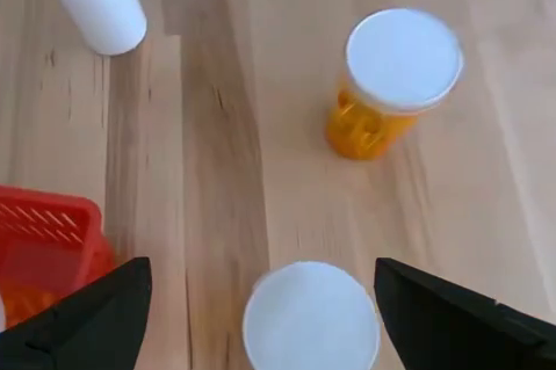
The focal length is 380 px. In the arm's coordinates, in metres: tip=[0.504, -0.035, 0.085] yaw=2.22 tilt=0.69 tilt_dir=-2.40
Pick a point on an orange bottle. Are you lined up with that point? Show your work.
Orange bottle: at (395, 79)
Going straight down, the gripper lands at: (269, 280)
Offset right in the picture ≈ 0.051 m
Offset up in the picture ≈ 0.077 m
Picture right, in the arm's axes = (cos(yaw), sin(yaw)) = (cos(2.22), sin(2.22)) = (-0.605, 0.797)
Picture up, in the arm's axes = (-sin(yaw), cos(yaw)) = (-0.797, -0.605)
Move = offset right · picture right + offset up · picture up = 0.051 · (-0.605, 0.797) + 0.077 · (-0.797, -0.605) = (-0.092, -0.006) m
Goal = tip + move = (0.504, -0.035) + (-0.092, -0.006) = (0.412, -0.041) m
Distance to move = √((-0.092)² + (-0.006)²) = 0.092 m
Lined up (within 0.02 m)? 0.092 ≥ 0.02, so no
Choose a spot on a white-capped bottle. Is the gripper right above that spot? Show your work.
White-capped bottle: at (310, 331)
Going straight down, the gripper lands at: (269, 280)
Offset right in the picture ≈ 0.012 m
Offset up in the picture ≈ -0.017 m
Picture right, in the arm's axes = (cos(yaw), sin(yaw)) = (cos(2.22), sin(2.22)) = (-0.605, 0.797)
Picture up, in the arm's axes = (-sin(yaw), cos(yaw)) = (-0.797, -0.605)
Move = offset right · picture right + offset up · picture up = 0.012 · (-0.605, 0.797) + (-0.017) · (-0.797, -0.605) = (0.006, 0.020) m
Goal = tip + move = (0.504, -0.035) + (0.006, 0.020) = (0.510, -0.015) m
Distance to move = √(0.006² + 0.020²) = 0.021 m
Lined up (within 0.02 m)? 0.021 ≥ 0.02, so no
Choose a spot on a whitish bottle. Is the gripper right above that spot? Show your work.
Whitish bottle: at (105, 21)
Going straight down, the gripper lands at: (269, 280)
Offset right in the picture ≈ -0.086 m
Offset up in the picture ≈ 0.145 m
Picture right, in the arm's axes = (cos(yaw), sin(yaw)) = (cos(2.22), sin(2.22)) = (-0.605, 0.797)
Picture up, in the arm's axes = (-sin(yaw), cos(yaw)) = (-0.797, -0.605)
Move = offset right · picture right + offset up · picture up = -0.086 · (-0.605, 0.797) + 0.145 · (-0.797, -0.605) = (-0.064, -0.156) m
Goal = tip + move = (0.504, -0.035) + (-0.064, -0.156) = (0.440, -0.191) m
Distance to move = √((-0.064)² + (-0.156)²) = 0.169 m
Lined up (within 0.02 m)? 0.169 ≥ 0.02, so no
